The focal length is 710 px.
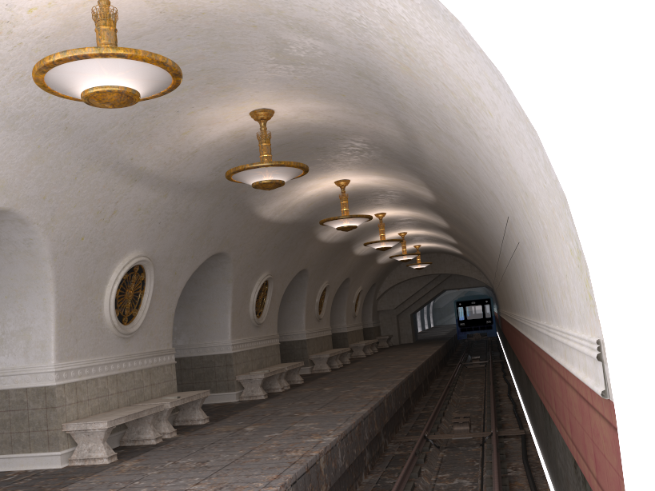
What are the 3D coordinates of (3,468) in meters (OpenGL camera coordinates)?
(-3.91, -2.69, -8.46)

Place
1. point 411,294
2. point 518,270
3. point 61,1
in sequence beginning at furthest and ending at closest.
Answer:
point 411,294, point 518,270, point 61,1

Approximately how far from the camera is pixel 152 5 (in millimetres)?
5619

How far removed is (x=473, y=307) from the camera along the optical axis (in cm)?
3968

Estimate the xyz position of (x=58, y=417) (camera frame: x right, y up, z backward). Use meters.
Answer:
(-3.20, -2.05, -8.38)

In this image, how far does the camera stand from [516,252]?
759cm

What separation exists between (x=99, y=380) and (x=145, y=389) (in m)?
1.27

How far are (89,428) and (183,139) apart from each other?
3.64m

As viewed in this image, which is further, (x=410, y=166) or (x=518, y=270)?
(x=410, y=166)

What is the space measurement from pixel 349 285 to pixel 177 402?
1559 cm

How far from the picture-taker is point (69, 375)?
869cm

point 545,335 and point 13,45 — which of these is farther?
point 545,335

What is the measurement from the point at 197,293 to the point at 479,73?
11.3m

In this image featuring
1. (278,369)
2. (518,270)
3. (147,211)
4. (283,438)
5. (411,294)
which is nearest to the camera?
(518,270)

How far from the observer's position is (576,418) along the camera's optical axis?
4583 mm

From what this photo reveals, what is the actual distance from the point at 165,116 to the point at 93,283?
8.56 feet

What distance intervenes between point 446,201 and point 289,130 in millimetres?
4155

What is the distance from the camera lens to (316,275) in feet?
66.3

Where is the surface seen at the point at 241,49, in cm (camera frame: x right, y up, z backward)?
(-80, 180, -660)

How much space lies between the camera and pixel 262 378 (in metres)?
14.2

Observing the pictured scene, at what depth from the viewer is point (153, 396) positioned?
1078cm

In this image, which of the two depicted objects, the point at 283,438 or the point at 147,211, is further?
the point at 147,211

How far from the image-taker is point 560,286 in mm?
4359
